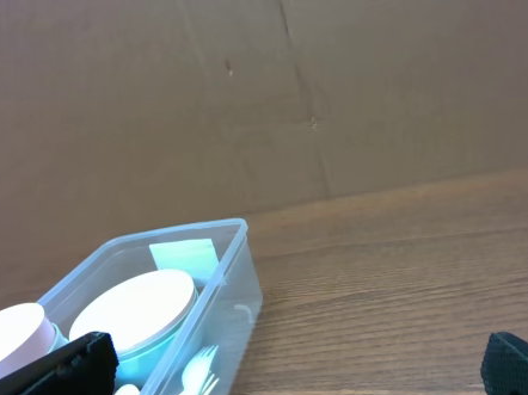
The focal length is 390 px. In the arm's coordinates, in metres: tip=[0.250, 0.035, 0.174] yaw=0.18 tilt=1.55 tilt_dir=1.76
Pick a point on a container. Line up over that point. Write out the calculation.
Container: pixel (219, 322)
Spot straight below the gripper: below the image
Gap right in the image ≈ -0.102 m
Gap up in the image ≈ 0.184 m
Image right, in the arm's axes = (cos(yaw), sin(yaw)) = (cos(0.18), sin(0.18)) = (0.984, 0.179)
Image up, in the arm's axes = (-sin(yaw), cos(yaw)) = (-0.179, 0.984)
Move = gap right · image right + gap up · image up = -0.102 · (0.984, 0.179) + 0.184 · (-0.179, 0.984) = (-0.133, 0.163) m
Target = tip + move = (0.250, 0.035) + (-0.133, 0.163) = (0.117, 0.198) m
Length of the move = √((-0.133)² + 0.163²) = 0.210 m
Lined up to begin with (within 0.02 m)? 0.210 ≥ 0.02, so no
